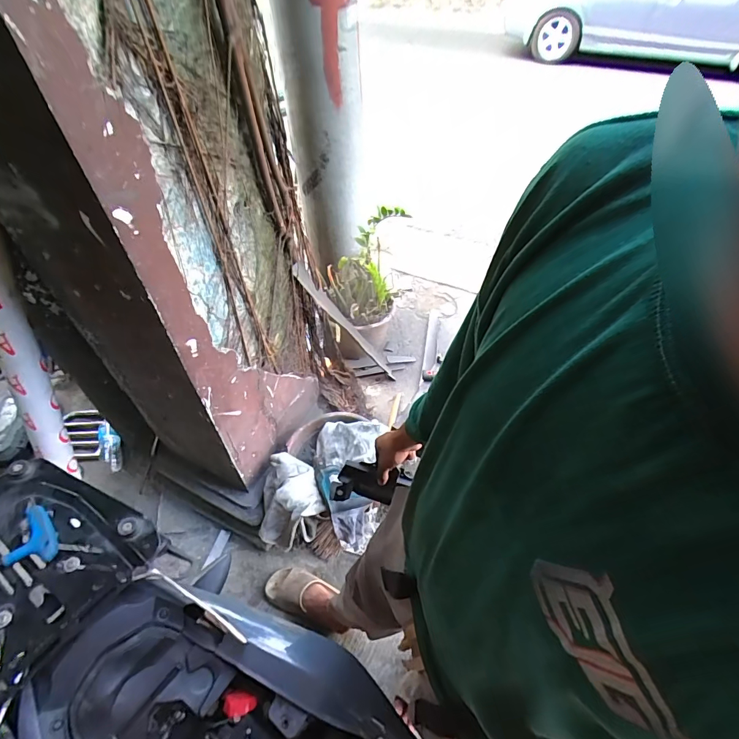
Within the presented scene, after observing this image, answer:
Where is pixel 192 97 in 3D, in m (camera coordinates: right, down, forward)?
(-0.305, -0.467, 0.682)

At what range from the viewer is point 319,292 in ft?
4.448

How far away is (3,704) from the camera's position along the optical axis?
1.421 ft

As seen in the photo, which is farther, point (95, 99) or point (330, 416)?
point (330, 416)

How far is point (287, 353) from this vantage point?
1.315m

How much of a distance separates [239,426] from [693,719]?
113.9 cm

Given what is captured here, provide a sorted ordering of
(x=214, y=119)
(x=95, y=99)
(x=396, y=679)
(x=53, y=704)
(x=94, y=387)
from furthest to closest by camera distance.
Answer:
(x=94, y=387)
(x=396, y=679)
(x=214, y=119)
(x=95, y=99)
(x=53, y=704)

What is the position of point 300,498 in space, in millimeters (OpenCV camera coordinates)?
(-215, 402, 1236)

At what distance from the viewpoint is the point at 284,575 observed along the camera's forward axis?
133.6 centimetres

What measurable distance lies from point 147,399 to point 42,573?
0.731m

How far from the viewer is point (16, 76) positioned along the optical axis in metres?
0.504

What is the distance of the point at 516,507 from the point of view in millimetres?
246

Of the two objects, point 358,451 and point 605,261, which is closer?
point 605,261

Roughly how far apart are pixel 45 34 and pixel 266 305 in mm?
680

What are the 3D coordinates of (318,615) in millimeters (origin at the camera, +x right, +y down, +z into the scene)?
(-163, 784, 1263)

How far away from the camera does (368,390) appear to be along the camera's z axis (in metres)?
1.931

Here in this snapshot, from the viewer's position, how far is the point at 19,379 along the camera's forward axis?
3.252 ft

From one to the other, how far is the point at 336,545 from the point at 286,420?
0.487m

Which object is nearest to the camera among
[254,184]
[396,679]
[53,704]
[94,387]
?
[53,704]

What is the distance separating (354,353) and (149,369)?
1152mm

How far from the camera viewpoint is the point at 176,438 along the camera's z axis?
134.1cm

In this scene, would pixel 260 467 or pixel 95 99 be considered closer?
pixel 95 99

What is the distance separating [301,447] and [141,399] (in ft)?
1.740
